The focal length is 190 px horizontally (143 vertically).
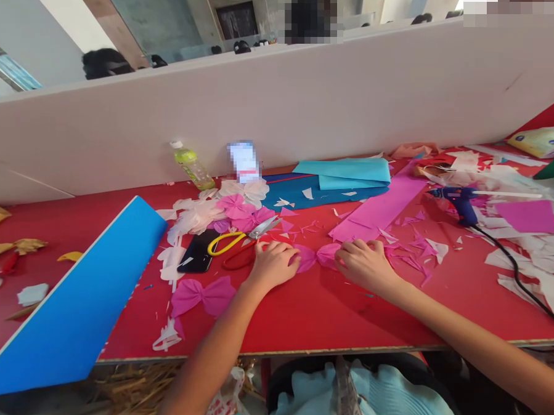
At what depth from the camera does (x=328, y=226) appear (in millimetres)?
466

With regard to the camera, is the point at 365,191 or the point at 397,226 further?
the point at 365,191

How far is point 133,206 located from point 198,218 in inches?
5.56

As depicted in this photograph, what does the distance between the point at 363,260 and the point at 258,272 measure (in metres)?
0.179

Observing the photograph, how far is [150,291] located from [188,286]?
9.0 centimetres

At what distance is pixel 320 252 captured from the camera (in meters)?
0.401

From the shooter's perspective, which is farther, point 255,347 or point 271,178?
point 271,178

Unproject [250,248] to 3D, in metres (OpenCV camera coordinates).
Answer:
(-0.062, 0.126, 0.443)

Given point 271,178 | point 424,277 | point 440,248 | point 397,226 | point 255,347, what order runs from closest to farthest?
point 255,347 < point 424,277 < point 440,248 < point 397,226 < point 271,178

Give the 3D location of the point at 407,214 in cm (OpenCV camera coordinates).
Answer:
(31.6, 2.4, 46.5)

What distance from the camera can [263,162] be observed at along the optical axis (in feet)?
2.199

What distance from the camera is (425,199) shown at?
503 millimetres

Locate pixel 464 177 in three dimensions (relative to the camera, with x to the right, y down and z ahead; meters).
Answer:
(0.489, -0.103, 0.505)

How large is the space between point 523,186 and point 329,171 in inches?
17.02

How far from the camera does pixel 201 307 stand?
36.2 centimetres

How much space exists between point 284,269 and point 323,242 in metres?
0.133

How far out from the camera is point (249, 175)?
603 mm

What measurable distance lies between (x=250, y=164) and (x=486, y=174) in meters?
0.617

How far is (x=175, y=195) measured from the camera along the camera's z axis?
69.0cm

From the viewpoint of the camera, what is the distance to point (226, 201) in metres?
0.554

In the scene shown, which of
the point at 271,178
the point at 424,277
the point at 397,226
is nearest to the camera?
the point at 424,277

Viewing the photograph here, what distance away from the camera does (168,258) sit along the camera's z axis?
46.3 centimetres

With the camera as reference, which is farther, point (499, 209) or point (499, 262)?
point (499, 209)
